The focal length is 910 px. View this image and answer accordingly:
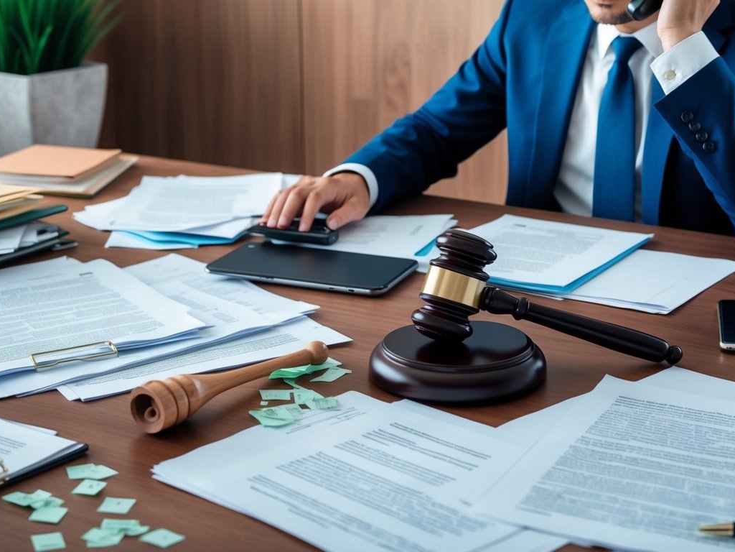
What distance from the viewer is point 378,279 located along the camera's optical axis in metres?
1.20

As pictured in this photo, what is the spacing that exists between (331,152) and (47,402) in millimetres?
2817

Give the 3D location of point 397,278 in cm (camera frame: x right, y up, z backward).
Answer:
(4, 0, -121)

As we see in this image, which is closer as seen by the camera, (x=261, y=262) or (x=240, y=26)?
(x=261, y=262)

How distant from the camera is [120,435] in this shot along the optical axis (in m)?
0.81

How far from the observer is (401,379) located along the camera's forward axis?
0.87 meters

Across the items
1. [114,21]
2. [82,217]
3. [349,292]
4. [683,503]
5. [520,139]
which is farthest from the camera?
[114,21]

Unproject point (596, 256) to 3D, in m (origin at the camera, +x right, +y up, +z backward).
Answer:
(0.32, 0.03, -1.28)

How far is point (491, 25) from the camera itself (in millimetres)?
3072

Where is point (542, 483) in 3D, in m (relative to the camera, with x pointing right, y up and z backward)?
(0.14, -0.16, -0.72)

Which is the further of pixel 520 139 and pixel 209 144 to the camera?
pixel 209 144

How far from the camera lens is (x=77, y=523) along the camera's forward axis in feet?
2.21

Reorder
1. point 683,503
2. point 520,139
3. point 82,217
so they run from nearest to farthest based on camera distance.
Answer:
point 683,503 → point 82,217 → point 520,139

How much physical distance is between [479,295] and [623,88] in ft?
2.91

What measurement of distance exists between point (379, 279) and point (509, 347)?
327 millimetres

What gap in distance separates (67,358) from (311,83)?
9.02 feet

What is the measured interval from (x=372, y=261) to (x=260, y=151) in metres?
2.58

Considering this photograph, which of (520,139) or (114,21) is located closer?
(520,139)

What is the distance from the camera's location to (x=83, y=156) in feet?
5.94

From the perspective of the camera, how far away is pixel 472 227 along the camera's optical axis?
57.0 inches

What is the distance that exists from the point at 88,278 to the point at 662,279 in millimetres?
767

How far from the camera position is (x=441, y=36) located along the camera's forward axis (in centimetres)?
321

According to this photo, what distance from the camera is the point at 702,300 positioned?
1146 mm
